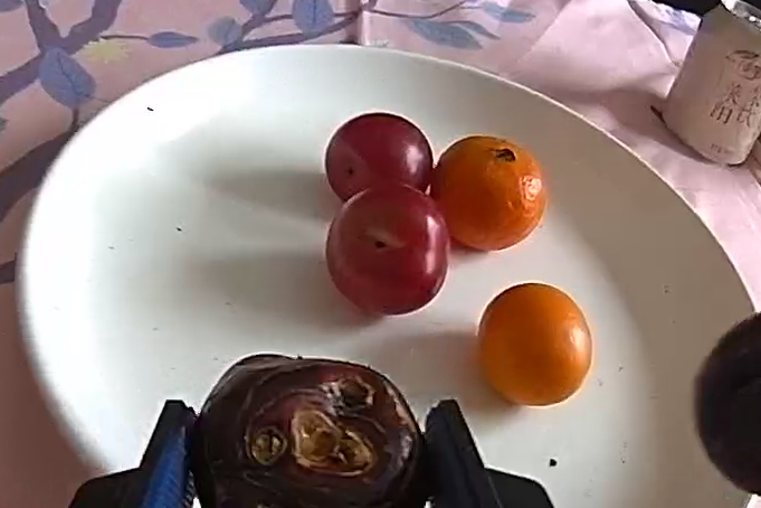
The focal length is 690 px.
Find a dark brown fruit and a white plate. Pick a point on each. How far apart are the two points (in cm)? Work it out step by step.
Dark brown fruit: at (308, 476), depth ≈ 10.4 cm
White plate: at (172, 248), depth ≈ 23.5 cm
Offset across the image ≈ 5.9 cm
Depth offset = 23.5 − 10.4 = 13.1 cm
Total distance = √(offset across the image² + depth offset²) = √(5.9² + 13.1²) = 14.4 cm
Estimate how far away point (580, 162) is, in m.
0.290
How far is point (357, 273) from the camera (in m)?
0.216
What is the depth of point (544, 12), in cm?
46.1
